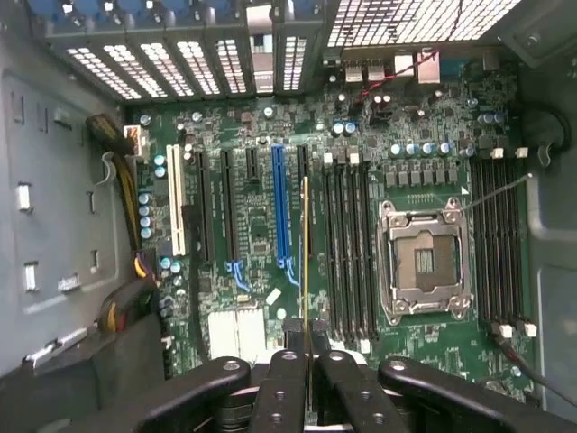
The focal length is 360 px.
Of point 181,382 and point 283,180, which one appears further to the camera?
point 283,180

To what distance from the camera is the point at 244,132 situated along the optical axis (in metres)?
0.29

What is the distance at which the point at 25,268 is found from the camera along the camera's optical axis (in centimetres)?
16.7

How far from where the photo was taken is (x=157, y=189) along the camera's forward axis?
285mm

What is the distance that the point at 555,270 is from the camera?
27.7 centimetres

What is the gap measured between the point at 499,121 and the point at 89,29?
300mm

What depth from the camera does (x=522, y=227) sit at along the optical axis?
29.9 cm

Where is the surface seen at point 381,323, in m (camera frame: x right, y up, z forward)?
(0.079, -0.086, 0.297)

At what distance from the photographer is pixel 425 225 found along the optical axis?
0.954ft

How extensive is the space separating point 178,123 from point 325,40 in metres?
0.13

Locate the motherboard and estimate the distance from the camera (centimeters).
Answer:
[253, 271], 29.2 centimeters

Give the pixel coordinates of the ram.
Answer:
(306, 252)

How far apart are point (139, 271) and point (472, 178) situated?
10.83 inches

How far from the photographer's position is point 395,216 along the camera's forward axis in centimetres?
29.2

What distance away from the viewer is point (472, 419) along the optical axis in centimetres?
8.3

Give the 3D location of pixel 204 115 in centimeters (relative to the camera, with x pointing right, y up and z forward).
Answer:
(-6.9, 8.6, 29.1)

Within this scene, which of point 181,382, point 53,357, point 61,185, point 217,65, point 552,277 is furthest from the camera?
point 552,277

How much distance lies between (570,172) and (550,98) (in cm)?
5.9

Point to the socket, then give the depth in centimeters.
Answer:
(423, 262), 29.5 centimeters

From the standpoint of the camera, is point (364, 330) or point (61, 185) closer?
point (61, 185)
